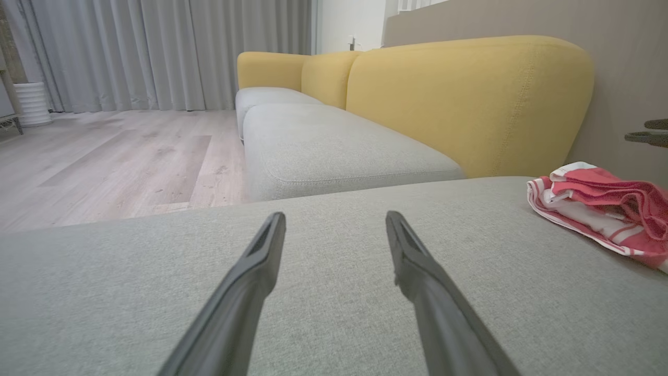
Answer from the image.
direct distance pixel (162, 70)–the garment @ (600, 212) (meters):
3.72
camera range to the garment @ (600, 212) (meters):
0.30
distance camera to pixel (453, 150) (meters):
0.79
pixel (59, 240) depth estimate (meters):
0.27
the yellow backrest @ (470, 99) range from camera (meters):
0.72
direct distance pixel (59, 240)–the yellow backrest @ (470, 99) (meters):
0.89
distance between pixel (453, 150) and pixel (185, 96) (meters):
3.25
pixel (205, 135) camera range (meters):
2.06
